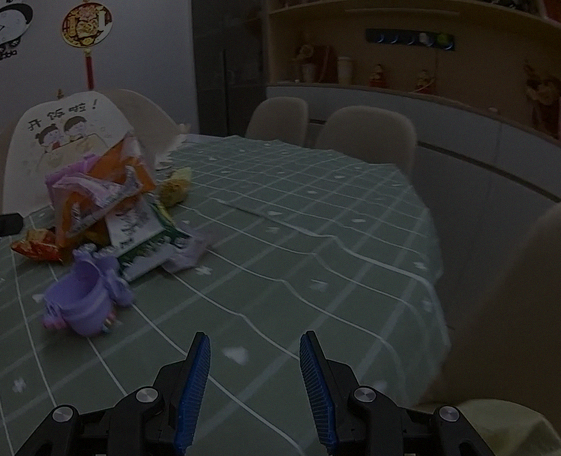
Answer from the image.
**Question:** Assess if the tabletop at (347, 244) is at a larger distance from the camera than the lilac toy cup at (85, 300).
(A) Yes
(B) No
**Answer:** A

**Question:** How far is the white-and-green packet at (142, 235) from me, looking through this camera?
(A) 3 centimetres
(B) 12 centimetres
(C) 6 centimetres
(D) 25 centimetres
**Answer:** D

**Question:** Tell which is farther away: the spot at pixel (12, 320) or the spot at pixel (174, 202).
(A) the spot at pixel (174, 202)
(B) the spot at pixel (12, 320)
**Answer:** A

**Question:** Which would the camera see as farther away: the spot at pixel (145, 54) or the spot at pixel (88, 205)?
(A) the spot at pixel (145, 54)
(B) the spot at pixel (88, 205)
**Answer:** A

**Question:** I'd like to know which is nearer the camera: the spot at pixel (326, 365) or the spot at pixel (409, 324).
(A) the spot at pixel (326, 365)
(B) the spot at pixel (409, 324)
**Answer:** A

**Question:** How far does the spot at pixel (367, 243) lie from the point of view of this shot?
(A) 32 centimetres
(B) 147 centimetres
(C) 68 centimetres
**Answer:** A

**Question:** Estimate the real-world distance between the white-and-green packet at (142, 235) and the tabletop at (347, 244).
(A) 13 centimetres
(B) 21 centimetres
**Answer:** B

